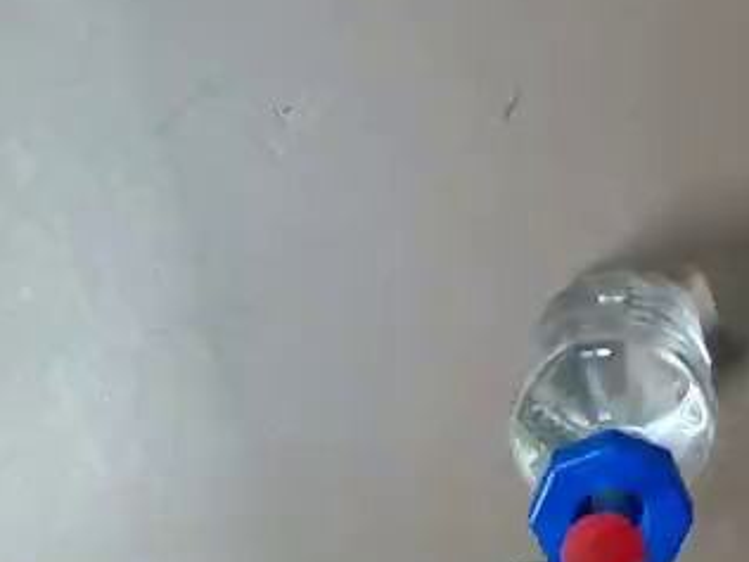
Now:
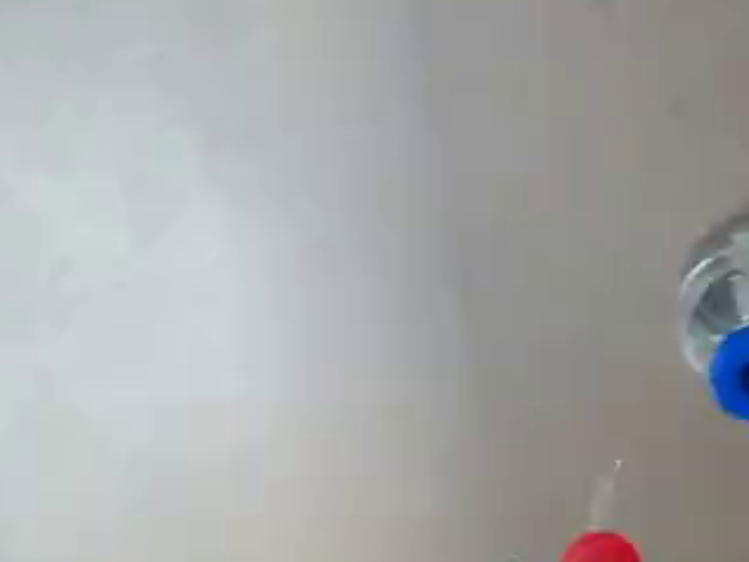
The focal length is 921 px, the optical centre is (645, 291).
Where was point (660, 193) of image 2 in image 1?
[498, 233]
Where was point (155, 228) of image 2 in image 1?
out of view
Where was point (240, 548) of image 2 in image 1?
out of view
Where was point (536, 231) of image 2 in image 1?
[331, 289]
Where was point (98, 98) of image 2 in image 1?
out of view
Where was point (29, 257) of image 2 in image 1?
out of view
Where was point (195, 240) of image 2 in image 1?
out of view
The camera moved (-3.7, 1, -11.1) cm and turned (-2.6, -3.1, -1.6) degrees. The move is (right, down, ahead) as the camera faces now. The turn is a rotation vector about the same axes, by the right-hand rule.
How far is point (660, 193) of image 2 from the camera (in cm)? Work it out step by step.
In image 1: (498, 233)
Lens distortion: small
With the camera's turn undone = (498, 233) rotated by (2.6, 3.1, 1.6) degrees = (550, 188)
Parallax in x = 550 − 660 = -110 px
Pixels from centre = 550 − 645 = -95 px
Depth = (focal length × move right − pixels from centre × move ahead) ÷ parallax = (921 × (-3.7) − (-95) × (-11.1)) ÷ (-110) = (-3407.7 − 1054.5) ÷ (-110) = -4462.2 ÷ (-110) = 40.6 cm
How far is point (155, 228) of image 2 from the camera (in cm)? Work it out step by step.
In image 1: out of view, so can't triangulate
Depth ≈ 41.9 cm
